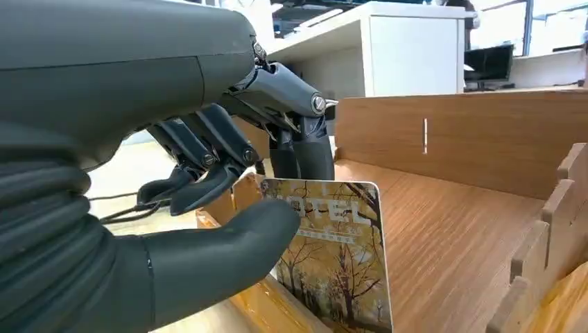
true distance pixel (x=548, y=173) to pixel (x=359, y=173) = 13.3 cm.
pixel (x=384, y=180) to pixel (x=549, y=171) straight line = 10.8 cm.
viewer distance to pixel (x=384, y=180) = 24.4 cm.
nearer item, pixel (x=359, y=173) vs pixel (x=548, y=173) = Pixel (x=548, y=173).
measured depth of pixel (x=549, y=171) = 15.8 cm.
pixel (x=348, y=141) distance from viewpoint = 28.6 cm.
